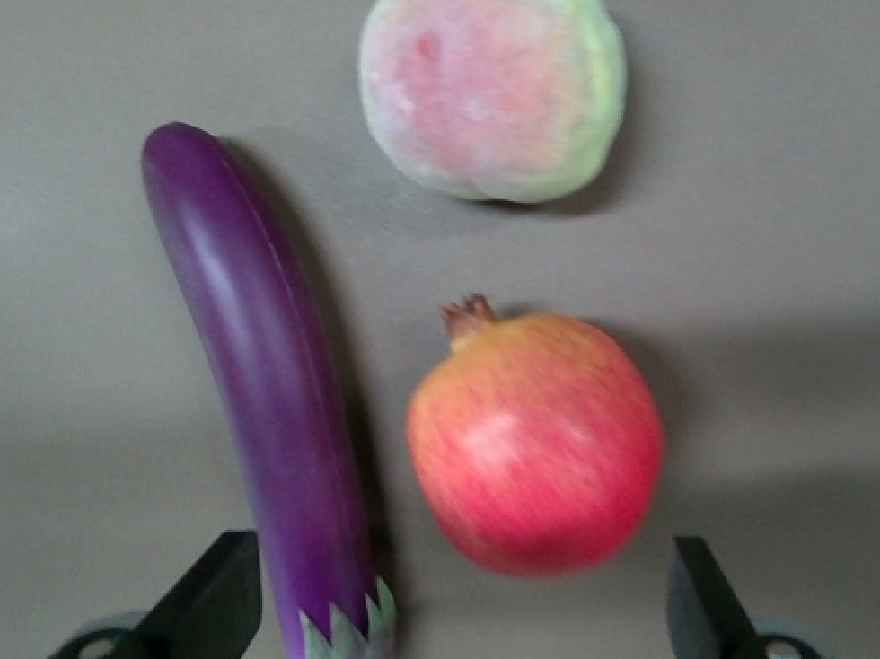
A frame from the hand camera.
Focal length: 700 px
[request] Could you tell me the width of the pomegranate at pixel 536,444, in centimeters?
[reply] 7.2 centimeters
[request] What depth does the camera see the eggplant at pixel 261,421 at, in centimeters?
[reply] 22.7 centimeters
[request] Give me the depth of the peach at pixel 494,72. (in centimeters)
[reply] 17.8 centimeters
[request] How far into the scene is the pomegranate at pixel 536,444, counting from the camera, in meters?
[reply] 0.177 meters
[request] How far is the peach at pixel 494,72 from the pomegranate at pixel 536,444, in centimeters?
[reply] 9.6 centimeters
